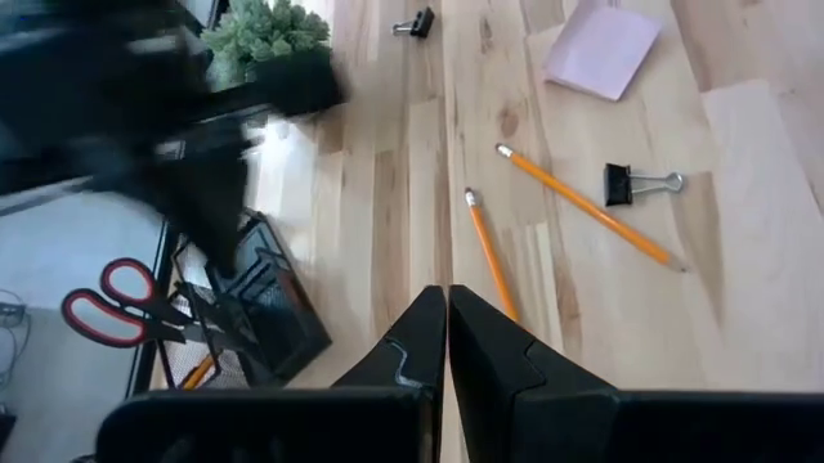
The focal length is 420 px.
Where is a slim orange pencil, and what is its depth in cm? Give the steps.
Location: (627, 233)
Endpoints: (496, 147), (685, 271)
Size in the image = sqrt((685 - 496)^2 + (271 - 147)^2) = 226 px
True size ≈ 18.8 cm
Depth = focal length * true size / size in the image = 420 * 18.8 / 226 = 34.9 cm
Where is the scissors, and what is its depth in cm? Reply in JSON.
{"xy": [101, 320], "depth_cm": 35.0}
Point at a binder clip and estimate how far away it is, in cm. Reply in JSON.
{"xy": [619, 192], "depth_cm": 33.4}
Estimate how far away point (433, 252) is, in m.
0.398
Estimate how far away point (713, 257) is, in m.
0.296
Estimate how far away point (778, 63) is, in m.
0.316
